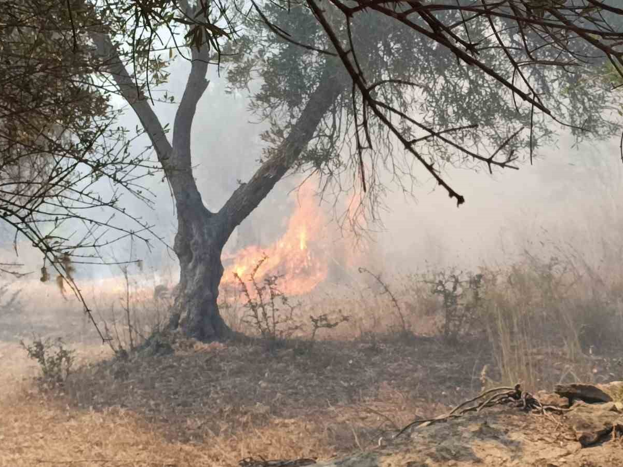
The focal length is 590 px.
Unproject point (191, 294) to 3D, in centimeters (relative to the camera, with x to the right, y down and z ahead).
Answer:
(-186, 96, 930)

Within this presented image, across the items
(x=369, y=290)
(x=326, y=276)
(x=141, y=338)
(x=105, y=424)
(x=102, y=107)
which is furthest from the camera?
(x=326, y=276)

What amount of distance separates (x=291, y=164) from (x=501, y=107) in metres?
3.36

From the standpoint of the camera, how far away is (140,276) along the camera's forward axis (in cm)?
3406

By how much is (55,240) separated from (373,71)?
6398 millimetres

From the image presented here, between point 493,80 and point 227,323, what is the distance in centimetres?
628

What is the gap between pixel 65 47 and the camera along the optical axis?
3.92 metres

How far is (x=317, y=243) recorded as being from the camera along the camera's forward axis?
26.5m

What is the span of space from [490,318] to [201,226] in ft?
15.4

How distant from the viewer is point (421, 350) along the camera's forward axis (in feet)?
27.4

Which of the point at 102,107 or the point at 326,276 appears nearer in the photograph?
the point at 102,107

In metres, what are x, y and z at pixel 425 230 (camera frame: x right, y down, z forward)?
(5.61, -0.16, 28.67)

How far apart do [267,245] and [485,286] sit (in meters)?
22.3

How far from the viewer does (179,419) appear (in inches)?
242

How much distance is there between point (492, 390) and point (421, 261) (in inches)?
826

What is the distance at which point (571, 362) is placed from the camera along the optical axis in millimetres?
6231

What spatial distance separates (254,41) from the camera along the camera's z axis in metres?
10.1

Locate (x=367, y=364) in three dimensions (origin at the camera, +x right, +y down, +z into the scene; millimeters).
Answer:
(759, 1762, 7880)

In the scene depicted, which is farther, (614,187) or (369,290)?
(614,187)

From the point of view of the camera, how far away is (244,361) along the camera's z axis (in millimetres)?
8056

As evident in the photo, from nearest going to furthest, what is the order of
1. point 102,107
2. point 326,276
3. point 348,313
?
point 102,107
point 348,313
point 326,276

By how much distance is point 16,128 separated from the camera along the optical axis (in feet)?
10.0

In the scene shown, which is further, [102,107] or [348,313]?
[348,313]
